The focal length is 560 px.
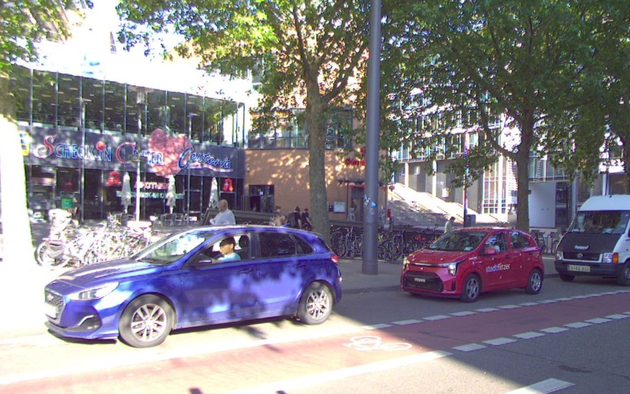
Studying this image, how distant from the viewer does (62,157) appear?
38571 mm

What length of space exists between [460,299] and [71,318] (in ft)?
23.7

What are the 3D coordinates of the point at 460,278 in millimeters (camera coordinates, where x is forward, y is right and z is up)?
(10833, 2851, -1523)

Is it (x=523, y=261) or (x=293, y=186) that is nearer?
(x=523, y=261)

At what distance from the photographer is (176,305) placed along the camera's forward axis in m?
6.99

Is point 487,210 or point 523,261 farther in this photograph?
point 487,210

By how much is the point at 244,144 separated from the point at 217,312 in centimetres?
3987

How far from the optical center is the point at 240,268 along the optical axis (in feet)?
25.1

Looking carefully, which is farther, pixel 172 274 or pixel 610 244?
pixel 610 244

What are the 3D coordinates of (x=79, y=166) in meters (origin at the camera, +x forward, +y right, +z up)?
(39.17, -16.05, 1.96)

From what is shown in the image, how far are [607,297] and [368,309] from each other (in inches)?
217

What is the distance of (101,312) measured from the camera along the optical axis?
6.55 meters

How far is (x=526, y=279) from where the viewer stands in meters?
12.3

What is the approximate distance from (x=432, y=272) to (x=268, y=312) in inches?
177

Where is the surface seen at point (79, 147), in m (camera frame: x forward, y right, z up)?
(39.12, -16.03, 3.26)

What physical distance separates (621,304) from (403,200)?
58623mm

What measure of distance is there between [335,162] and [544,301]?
34.4 metres

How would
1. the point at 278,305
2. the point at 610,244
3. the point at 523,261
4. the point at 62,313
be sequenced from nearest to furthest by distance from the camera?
the point at 62,313, the point at 278,305, the point at 523,261, the point at 610,244

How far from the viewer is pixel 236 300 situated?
762 centimetres

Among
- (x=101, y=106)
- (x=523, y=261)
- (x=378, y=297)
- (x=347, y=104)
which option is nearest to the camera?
(x=378, y=297)

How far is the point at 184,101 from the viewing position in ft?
143

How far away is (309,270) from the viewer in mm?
8362

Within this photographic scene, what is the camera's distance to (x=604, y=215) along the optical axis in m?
16.5
